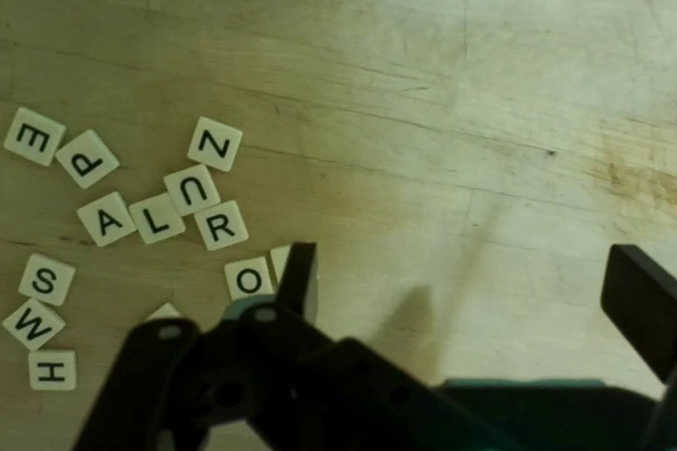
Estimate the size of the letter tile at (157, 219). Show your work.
Real size ≈ 1.9 cm
Opposite edges: (150, 197), (164, 239)
Apparent size = sqrt((164 - 150)^2 + (239 - 197)^2) = 44 px
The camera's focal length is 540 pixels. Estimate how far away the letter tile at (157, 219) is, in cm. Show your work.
Depth = focal length * real size / apparent size = 540 * 1.9 / 44 = 23.3 cm
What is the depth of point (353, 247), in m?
0.24
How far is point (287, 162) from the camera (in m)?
0.23
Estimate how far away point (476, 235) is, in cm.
24.8
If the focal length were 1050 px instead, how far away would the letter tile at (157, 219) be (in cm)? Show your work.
Depth = focal length * real size / apparent size = 1050 * 1.9 / 44 = 45.3 cm
